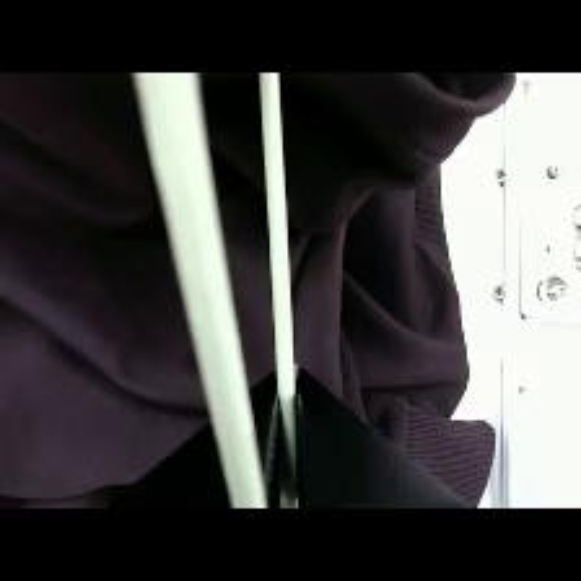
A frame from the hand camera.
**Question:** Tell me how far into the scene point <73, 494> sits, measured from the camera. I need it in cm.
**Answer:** around 23.8 cm

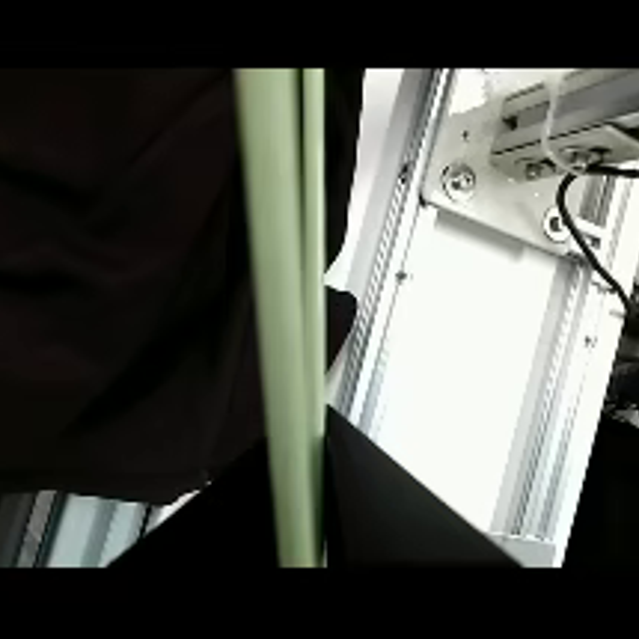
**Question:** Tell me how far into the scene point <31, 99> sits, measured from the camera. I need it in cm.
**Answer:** around 25.8 cm

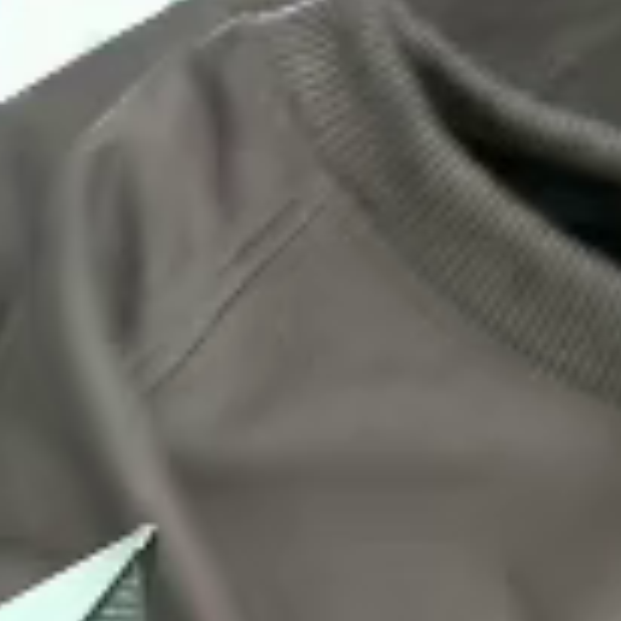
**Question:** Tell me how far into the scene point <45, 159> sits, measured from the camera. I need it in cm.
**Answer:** around 32.5 cm

